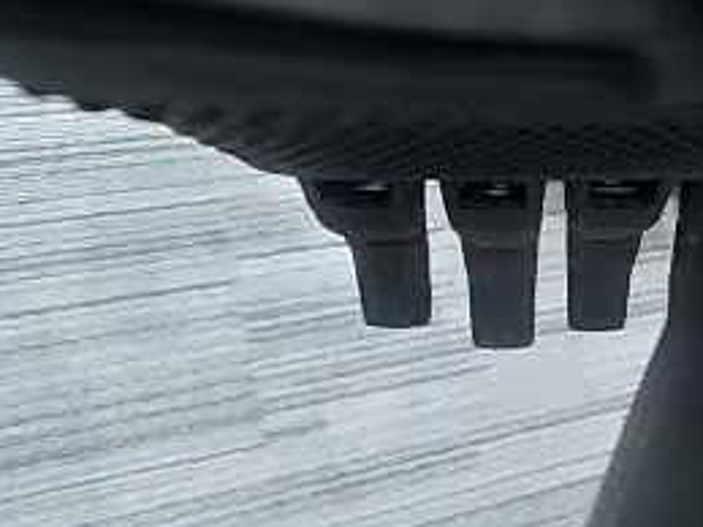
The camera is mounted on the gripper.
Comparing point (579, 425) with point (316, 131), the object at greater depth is point (579, 425).
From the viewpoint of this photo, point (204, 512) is fifty-eight centimetres away.
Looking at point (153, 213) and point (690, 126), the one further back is point (153, 213).
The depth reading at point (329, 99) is seven centimetres.
